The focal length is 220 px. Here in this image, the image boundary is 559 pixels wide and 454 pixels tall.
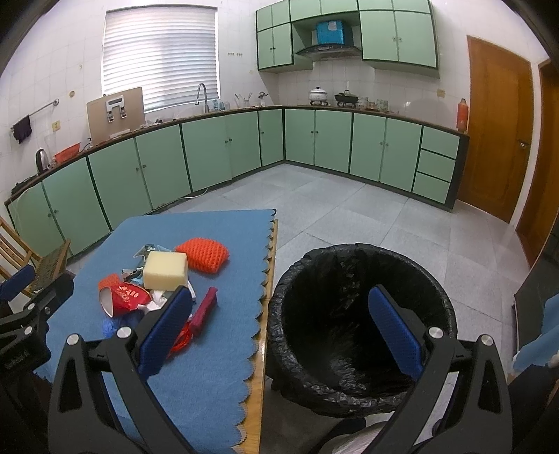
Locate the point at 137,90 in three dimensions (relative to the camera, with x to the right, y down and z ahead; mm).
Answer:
(-1263, -1208, 1270)

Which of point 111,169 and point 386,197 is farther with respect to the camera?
point 386,197

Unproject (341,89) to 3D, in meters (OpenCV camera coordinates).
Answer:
(0.759, -1.752, 2.227)

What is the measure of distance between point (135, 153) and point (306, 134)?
1.85 metres

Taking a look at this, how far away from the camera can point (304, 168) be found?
8.377ft

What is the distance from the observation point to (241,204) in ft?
5.93

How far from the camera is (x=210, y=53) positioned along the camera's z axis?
1.82 metres

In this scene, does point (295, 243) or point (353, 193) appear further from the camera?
point (353, 193)

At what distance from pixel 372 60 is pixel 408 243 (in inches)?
70.25

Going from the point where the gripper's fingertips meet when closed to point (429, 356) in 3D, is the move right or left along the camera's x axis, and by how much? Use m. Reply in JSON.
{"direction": "right", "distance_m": 0.054}

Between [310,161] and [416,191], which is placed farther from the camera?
[310,161]

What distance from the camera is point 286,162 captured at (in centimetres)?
275.9

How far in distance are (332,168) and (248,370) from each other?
2.35 m

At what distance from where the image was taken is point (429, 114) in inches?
66.05

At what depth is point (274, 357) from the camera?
0.26 meters

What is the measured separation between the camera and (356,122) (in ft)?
6.16

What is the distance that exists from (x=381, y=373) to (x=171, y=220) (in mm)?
729

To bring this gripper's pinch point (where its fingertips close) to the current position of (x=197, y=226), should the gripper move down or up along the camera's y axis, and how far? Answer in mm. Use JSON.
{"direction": "up", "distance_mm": 43}

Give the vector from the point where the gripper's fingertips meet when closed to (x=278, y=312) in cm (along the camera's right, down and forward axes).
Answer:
(-0.6, 9.5, 18.7)

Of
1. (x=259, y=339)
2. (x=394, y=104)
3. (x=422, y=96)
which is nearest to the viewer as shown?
(x=259, y=339)

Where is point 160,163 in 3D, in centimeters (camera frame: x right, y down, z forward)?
(-103.1, -55.8, 157.1)

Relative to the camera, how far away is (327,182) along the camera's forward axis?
2152 mm

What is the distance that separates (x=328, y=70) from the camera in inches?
85.99

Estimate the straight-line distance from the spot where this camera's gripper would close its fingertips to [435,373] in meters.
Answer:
0.10

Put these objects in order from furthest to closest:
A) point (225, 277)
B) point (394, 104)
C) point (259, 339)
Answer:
point (394, 104), point (225, 277), point (259, 339)

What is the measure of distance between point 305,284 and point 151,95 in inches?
93.05

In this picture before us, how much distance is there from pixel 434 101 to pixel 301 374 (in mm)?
2619
